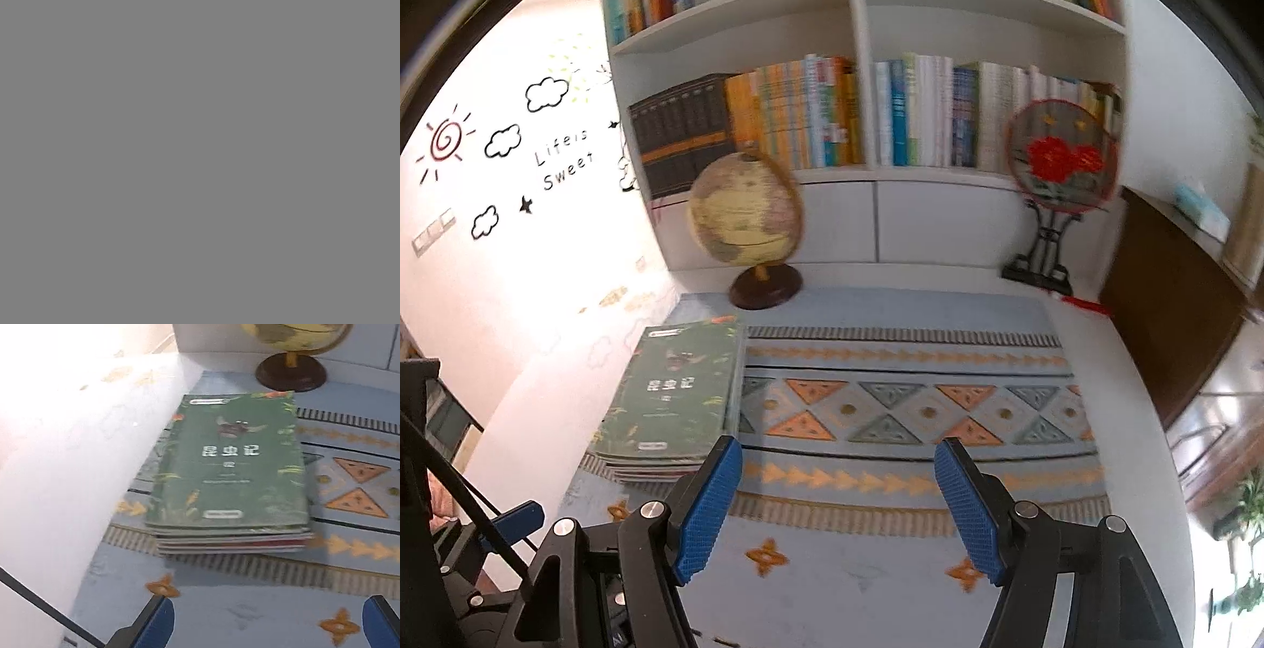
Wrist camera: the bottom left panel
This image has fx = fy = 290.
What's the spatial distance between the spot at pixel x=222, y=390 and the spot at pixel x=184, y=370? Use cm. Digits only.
13.9
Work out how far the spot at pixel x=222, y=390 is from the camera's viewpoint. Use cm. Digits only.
52.7
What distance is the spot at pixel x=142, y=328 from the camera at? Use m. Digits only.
1.976
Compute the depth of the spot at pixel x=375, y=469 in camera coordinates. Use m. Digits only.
0.352
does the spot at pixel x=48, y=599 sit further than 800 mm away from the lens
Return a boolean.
false
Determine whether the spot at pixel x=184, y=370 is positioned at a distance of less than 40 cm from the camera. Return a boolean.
false
